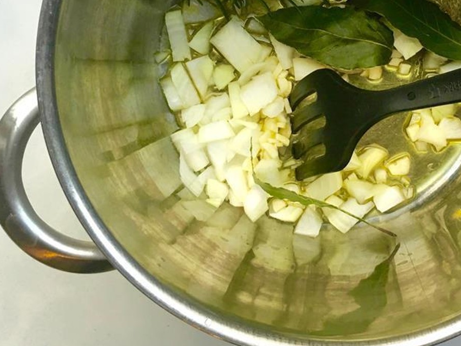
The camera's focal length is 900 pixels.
1. Do you know how wide the diced onion piece at <238, 45> is in m?
0.018 m
2. What's the span of the bay leaf at <309, 202> along its longest direction in m?
0.075 m
3. How far apart, point to point, are the pot handle at <19, 202> and the bay leaf at <309, 202> in m?
0.135 m
4. Looking at this photo, what's the depth of the pot handle at <19, 202> in m?
0.392 m
